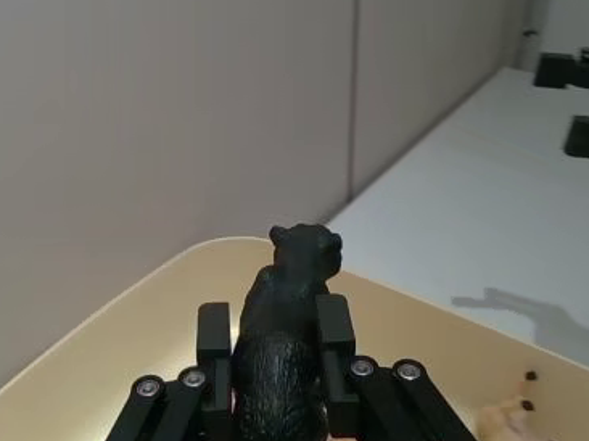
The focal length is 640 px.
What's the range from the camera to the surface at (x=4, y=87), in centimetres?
Around 27.9 cm.

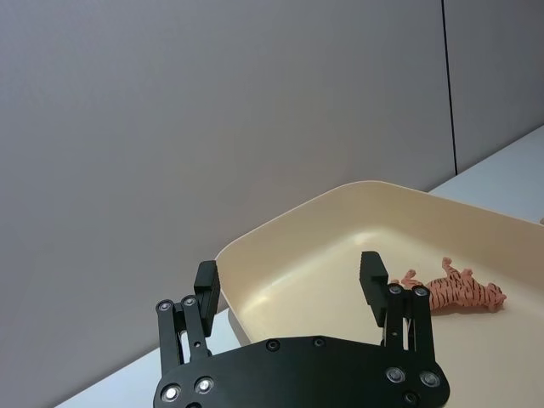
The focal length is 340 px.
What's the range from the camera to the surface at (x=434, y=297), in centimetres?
Around 31.2 cm.

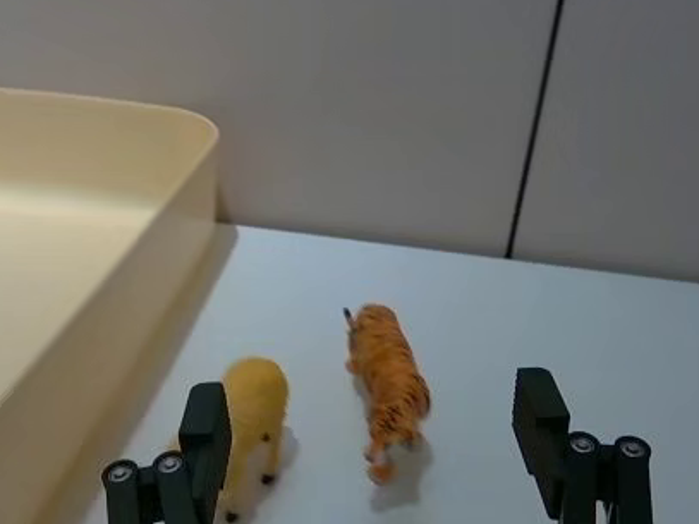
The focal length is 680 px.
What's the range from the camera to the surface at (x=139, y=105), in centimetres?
Around 45.6 cm.

